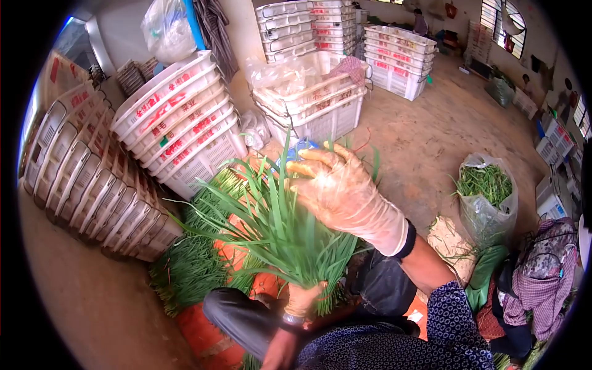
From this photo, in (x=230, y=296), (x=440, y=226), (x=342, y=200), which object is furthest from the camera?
(x=440, y=226)

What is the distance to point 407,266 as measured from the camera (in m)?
0.26

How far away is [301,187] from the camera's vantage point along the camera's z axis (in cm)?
25.4

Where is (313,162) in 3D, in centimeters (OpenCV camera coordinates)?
(0.7, -3.1, 25.7)

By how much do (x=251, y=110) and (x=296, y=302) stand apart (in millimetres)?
1219

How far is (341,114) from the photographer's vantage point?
113.8 cm

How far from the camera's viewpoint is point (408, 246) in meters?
0.25

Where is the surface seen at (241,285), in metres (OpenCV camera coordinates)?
(-0.313, 0.471, 0.761)

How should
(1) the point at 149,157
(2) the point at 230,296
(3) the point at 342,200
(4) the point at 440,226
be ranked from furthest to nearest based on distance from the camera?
(4) the point at 440,226
(1) the point at 149,157
(2) the point at 230,296
(3) the point at 342,200

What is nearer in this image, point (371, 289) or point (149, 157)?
point (371, 289)

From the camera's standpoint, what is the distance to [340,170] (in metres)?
0.25

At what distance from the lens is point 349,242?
358 millimetres

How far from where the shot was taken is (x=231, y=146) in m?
1.12

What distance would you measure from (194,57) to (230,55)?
0.774ft

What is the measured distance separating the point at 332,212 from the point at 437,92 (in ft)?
7.71

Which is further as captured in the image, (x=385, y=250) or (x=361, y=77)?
(x=361, y=77)

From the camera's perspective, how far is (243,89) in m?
1.15

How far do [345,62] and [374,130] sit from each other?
1.862 feet

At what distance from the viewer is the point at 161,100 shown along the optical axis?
0.63 m

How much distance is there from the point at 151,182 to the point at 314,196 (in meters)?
1.04

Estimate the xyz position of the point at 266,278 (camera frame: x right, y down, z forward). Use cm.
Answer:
(-20.9, 46.8, 85.4)

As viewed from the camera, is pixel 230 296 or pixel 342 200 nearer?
pixel 342 200

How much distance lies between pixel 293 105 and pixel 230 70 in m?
0.54
